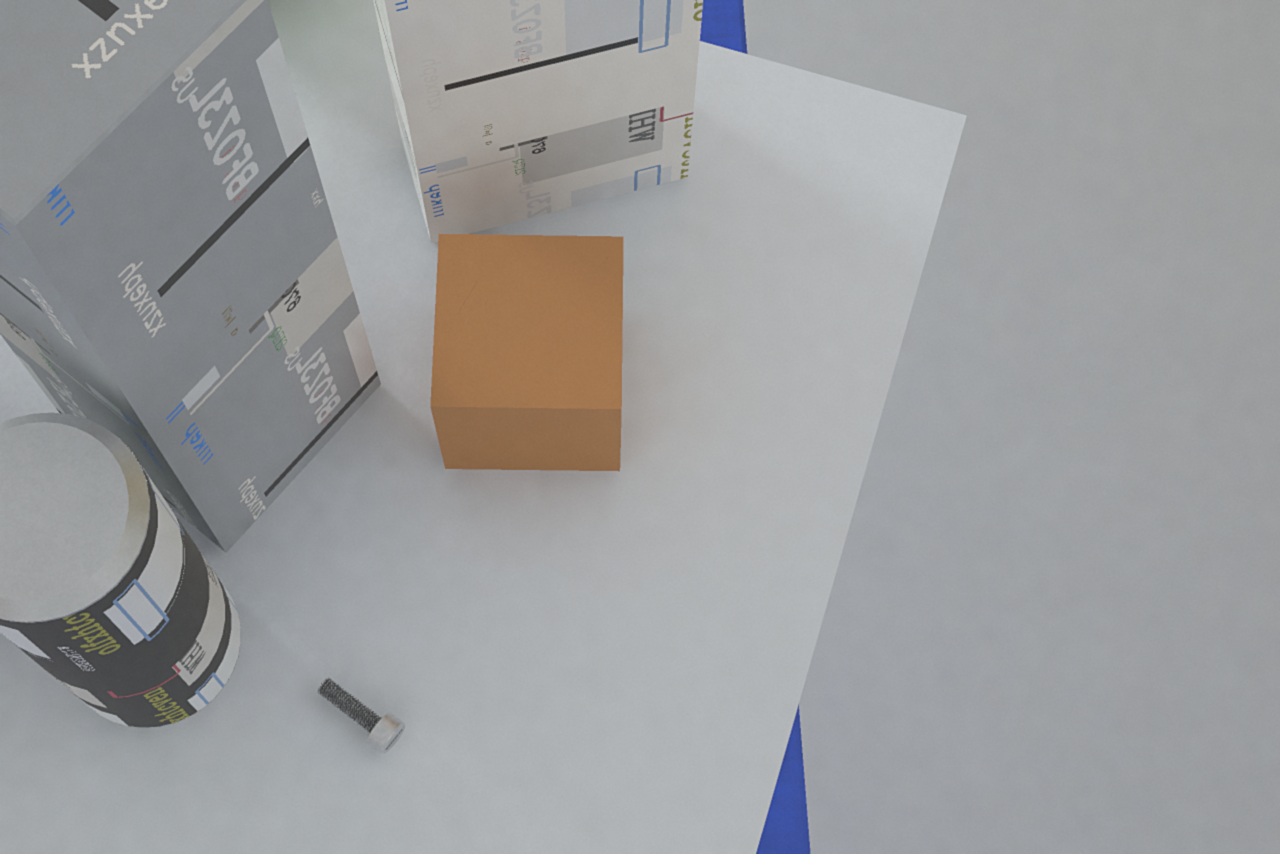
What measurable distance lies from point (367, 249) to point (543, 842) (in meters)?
0.20

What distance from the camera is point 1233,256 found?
1.46 m

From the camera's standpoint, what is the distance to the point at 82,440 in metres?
0.47

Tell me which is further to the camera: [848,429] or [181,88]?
[848,429]

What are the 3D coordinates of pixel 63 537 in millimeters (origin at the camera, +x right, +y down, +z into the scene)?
(-137, 26, 459)

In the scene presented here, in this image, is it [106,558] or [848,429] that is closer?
[106,558]

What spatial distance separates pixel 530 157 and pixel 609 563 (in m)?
0.13

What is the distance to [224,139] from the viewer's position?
431 mm

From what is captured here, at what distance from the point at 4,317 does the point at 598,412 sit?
0.544 feet

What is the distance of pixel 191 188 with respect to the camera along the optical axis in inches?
17.02

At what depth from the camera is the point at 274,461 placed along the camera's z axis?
581 mm

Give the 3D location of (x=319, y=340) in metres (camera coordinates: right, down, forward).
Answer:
(-0.092, -0.025, 0.551)

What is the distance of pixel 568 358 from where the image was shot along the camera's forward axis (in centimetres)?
56.2

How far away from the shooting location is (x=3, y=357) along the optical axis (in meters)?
0.62

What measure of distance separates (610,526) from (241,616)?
0.12 meters

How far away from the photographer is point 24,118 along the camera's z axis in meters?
0.39

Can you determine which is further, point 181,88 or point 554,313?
point 554,313
